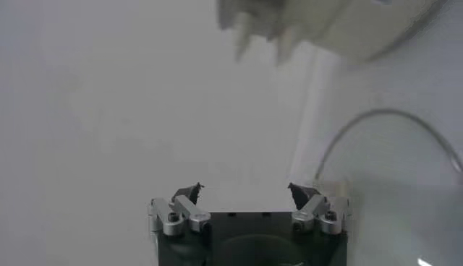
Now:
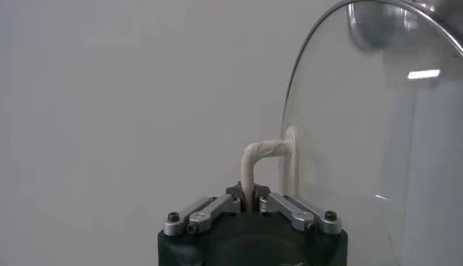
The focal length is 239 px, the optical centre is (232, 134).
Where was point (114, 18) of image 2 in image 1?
out of view
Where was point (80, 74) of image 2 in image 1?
[0, 21]
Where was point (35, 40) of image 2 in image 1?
out of view
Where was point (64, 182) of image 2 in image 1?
out of view
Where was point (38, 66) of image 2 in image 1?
out of view
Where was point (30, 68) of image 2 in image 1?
out of view
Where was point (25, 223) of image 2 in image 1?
out of view
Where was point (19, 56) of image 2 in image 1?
out of view
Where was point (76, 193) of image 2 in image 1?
out of view
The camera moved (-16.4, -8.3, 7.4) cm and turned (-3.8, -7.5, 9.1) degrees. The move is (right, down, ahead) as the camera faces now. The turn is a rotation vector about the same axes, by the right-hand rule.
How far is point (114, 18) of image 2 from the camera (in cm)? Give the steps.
Same point in image 1: out of view, so can't triangulate
Depth by eye ≈ 51.9 cm
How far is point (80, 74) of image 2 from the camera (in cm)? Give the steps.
Same point in image 1: (0, 21)
Lens distortion: small
Corrected for the turn = (0, 21) rotated by (3.8, 7.5, -9.1) degrees = (35, 48)
Shift in x = 35 - 80 = -45 px
Pixels from centre = 35 - 232 = -197 px
Depth = (focal length × move right - pixels from centre × move ahead) / shift = (239 × (-16.4) - (-197) × 7.4) / (-45) = (-3919.6 - (-1457.8)) / (-45) = -2461.8 / (-45) = 54.7 cm
